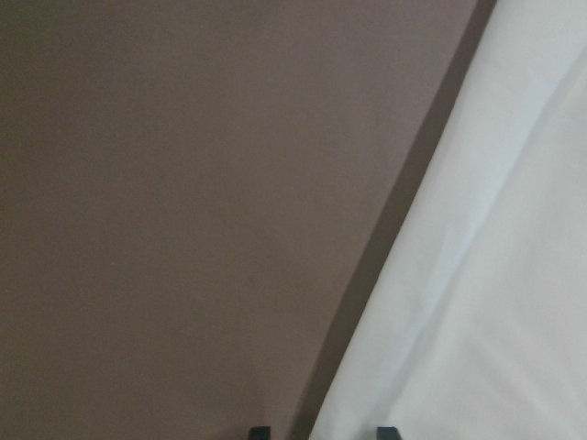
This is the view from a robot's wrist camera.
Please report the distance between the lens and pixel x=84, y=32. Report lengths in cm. Roughly 16.2 cm
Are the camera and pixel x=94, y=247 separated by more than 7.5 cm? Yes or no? Yes
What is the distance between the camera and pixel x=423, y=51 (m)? Roughly 0.170 m
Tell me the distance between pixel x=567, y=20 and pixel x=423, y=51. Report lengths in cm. Roughly 6.2 cm
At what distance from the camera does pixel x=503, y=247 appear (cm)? Roughly 16.7 cm
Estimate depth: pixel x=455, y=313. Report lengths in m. Roughly 0.164 m
